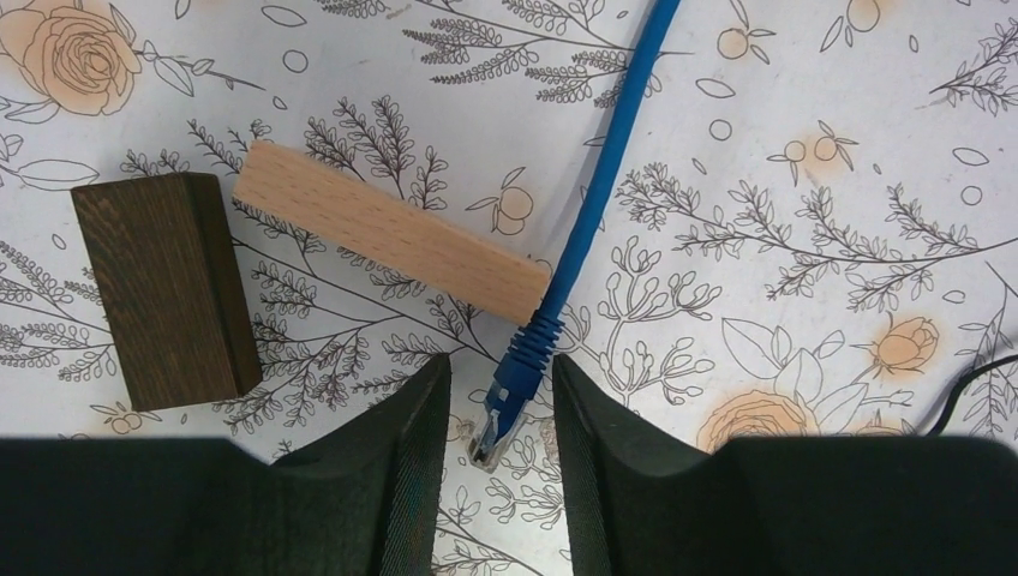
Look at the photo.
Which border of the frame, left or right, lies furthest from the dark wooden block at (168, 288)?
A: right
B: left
A
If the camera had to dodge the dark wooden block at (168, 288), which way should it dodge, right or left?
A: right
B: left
A
